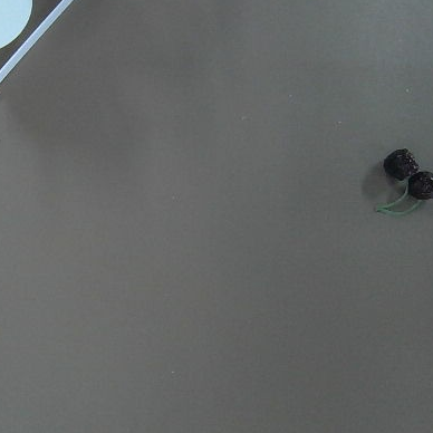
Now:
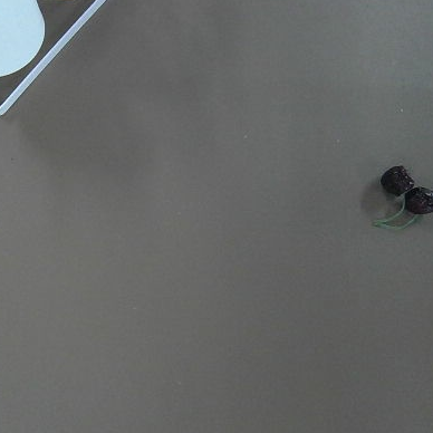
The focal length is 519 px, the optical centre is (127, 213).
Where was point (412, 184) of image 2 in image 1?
[416, 168]
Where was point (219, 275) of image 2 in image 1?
[215, 261]
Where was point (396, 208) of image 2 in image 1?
[399, 192]
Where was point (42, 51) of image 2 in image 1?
[31, 26]
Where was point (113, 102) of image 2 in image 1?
[106, 80]
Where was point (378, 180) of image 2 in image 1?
[381, 163]
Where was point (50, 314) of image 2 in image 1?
[41, 301]
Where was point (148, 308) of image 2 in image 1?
[142, 296]
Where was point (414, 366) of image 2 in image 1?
[413, 355]
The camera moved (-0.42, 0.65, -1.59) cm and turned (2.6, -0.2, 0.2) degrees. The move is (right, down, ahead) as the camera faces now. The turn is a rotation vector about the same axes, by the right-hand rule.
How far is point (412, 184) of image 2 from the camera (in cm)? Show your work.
Same point in image 1: (416, 168)
Lens distortion: small
With the camera's turn undone = (416, 168) rotated by (-2.6, 0.2, -0.2) degrees = (417, 191)
Disparity in y = 191 - 184 = 7 px, too small to triangulate
Depth by eye ~ 44.3 cm
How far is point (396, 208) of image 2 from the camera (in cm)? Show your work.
Same point in image 1: (399, 192)
Lens distortion: small
With the camera's turn undone = (399, 192) rotated by (-2.6, 0.2, -0.2) degrees = (401, 215)
Disparity in y = 215 - 208 = 7 px, too small to triangulate
Depth by eye ~ 45.5 cm
